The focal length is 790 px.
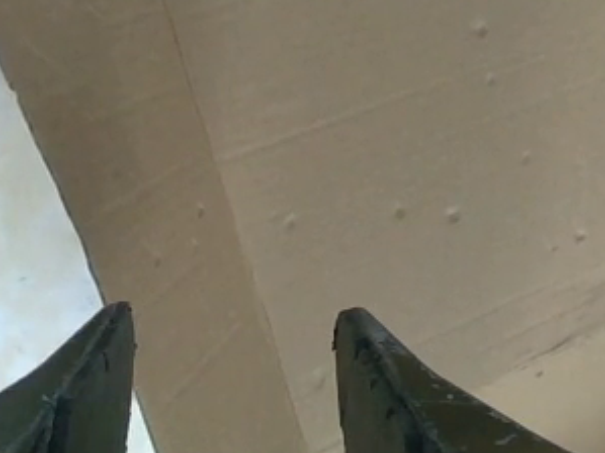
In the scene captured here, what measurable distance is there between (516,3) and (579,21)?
0.023m

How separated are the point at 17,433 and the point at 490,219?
0.602ft

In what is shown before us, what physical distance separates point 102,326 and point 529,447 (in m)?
0.072

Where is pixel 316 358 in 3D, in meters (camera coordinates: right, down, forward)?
(0.004, 0.038, 0.229)

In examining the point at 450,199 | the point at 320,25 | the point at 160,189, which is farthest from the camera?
the point at 450,199

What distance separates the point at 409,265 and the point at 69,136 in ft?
0.359

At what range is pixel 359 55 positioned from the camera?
219 mm

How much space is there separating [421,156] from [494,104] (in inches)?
1.11

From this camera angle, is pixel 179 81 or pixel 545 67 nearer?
pixel 179 81

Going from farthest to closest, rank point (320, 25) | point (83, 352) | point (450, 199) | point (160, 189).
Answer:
point (450, 199) > point (320, 25) > point (160, 189) > point (83, 352)

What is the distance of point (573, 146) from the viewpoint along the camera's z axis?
0.251m

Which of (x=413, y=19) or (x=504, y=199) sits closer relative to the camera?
(x=413, y=19)

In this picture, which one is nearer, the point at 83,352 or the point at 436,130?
the point at 83,352

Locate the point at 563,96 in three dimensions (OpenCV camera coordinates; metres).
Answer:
(0.079, -0.040, 0.247)

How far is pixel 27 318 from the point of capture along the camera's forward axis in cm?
23.7

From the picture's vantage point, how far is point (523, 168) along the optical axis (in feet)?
0.804

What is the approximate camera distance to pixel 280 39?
0.688 feet

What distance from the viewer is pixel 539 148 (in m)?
0.246

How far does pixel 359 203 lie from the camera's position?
22.7 cm

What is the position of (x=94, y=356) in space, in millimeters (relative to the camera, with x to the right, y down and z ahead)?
(-30, 19, 113)

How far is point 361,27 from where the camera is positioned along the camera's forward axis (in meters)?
0.218

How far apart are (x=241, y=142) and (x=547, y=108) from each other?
9.8cm

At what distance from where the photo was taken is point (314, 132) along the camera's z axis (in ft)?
0.713
